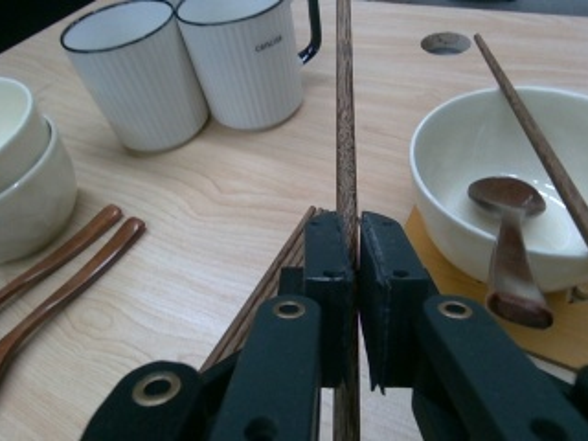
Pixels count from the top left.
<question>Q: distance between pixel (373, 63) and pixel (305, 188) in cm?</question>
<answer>18.1 centimetres</answer>
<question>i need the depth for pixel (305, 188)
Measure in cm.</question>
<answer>29.3 centimetres</answer>
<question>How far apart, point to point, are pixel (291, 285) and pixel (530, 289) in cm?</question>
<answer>7.0 centimetres</answer>
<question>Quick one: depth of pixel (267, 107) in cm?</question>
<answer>32.8 centimetres</answer>
